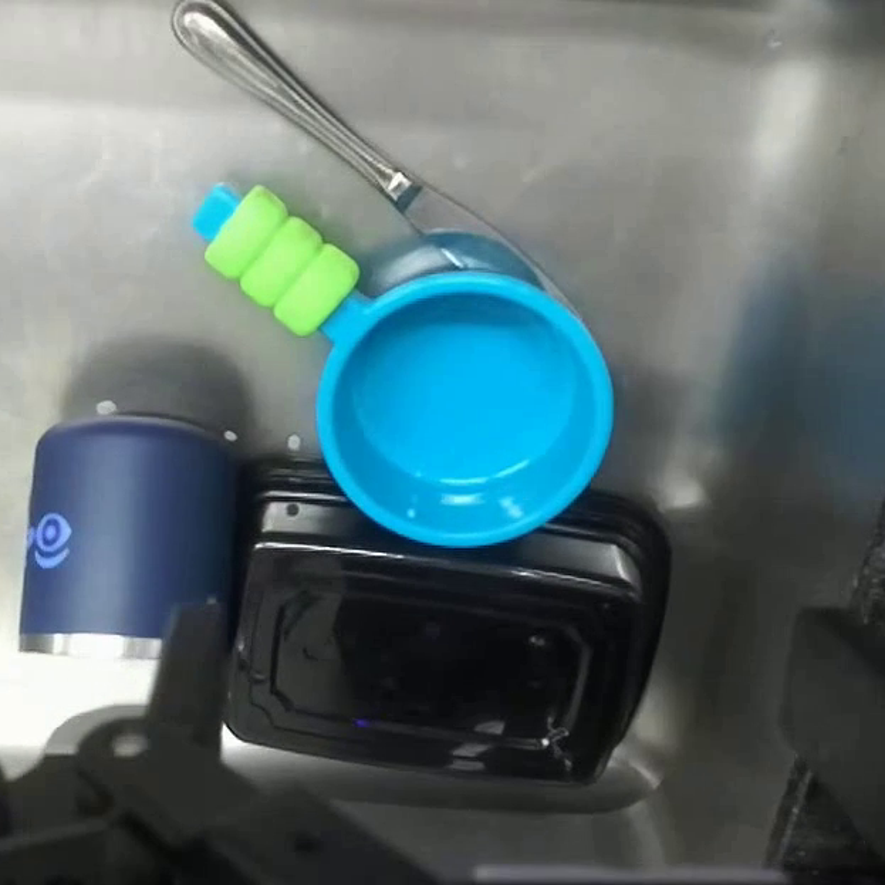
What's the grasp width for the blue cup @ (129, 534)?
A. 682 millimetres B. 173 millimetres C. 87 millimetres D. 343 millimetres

C. 87 millimetres

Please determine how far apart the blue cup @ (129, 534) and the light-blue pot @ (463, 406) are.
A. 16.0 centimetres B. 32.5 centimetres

A. 16.0 centimetres

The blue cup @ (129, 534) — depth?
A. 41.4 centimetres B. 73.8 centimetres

A. 41.4 centimetres

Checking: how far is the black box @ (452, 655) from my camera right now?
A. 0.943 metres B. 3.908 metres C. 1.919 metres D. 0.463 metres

D. 0.463 metres

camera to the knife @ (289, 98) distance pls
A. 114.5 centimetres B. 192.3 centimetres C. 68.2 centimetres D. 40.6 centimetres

D. 40.6 centimetres

